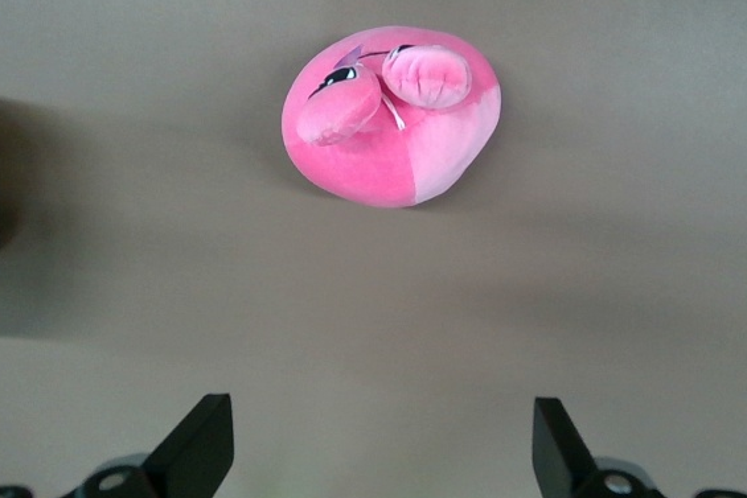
Distance the end effector must still advance to draw level with the toy at (394, 108)? Reply in plain English.
Answer: The approach-axis offset between the TCP and the toy at (394, 108) is 0.195 m.
Looking at the wrist camera feed, what's the up/down separation between the toy at (394, 108) and the gripper's pointing line? Reply in plain English.
Answer: The up/down move of the end effector in its own frame that lines it up with the toy at (394, 108) is 0.115 m up.
